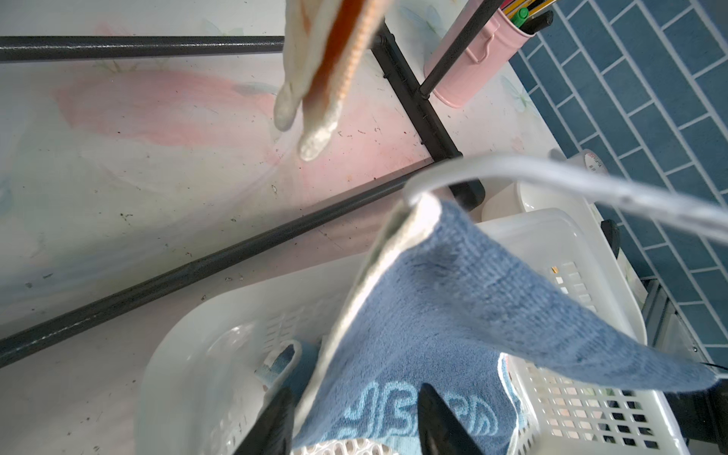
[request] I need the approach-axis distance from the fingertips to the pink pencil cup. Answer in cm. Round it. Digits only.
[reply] 31
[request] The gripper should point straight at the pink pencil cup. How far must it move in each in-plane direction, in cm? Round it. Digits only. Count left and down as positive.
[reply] [-17, -15]
